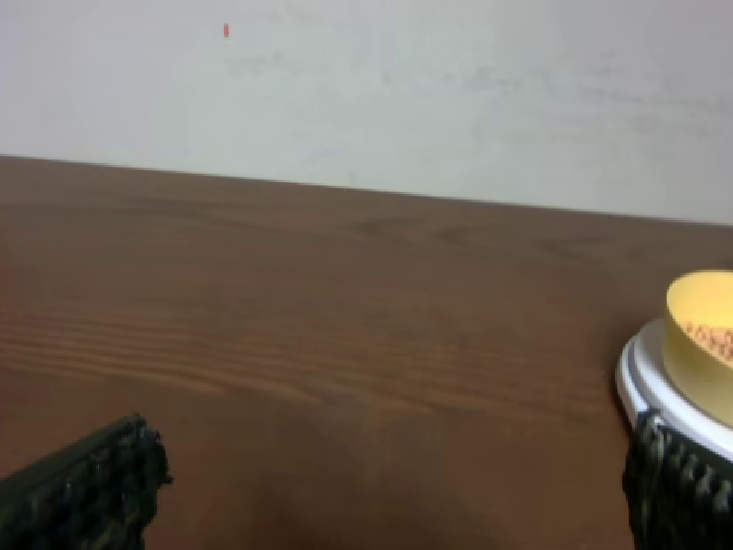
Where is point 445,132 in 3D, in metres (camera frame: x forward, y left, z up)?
(0.569, -0.091, 0.165)

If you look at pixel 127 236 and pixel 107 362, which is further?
pixel 127 236

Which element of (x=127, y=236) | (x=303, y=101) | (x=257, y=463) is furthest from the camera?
(x=303, y=101)

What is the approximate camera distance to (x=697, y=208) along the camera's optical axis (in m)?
0.588

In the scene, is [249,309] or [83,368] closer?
[83,368]

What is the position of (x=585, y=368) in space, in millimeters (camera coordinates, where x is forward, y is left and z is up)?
(355, -162, -69)

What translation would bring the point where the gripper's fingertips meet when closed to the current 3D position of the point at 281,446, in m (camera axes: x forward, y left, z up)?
(0.192, 0.054, -0.064)

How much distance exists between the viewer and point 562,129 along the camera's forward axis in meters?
0.554

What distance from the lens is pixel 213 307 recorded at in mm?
392

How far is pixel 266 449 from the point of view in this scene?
285mm

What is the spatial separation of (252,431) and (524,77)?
455 millimetres

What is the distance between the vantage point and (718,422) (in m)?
0.265

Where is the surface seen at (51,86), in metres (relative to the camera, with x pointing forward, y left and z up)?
(0.582, 0.356, 0.214)

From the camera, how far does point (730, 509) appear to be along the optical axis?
67 millimetres

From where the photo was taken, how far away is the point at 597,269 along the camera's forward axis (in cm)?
47.8

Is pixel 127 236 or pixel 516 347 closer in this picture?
pixel 516 347

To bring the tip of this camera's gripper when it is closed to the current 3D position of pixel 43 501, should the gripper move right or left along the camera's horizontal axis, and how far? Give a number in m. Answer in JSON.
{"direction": "left", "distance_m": 0.050}

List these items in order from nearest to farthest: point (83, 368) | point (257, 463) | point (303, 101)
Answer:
point (257, 463) → point (83, 368) → point (303, 101)

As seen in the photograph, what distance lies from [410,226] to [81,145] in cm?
41.1

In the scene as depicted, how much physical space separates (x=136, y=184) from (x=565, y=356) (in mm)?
494

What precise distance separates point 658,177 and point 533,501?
0.472m

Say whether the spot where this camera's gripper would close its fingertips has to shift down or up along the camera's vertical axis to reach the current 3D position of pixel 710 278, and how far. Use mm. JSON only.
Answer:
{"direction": "up", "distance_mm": 31}

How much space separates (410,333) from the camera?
379mm

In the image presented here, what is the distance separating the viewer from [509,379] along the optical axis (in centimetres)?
34.2

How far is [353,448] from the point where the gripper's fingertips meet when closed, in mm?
204

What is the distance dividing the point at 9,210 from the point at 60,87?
166 mm

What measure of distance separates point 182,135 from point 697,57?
1.907 ft
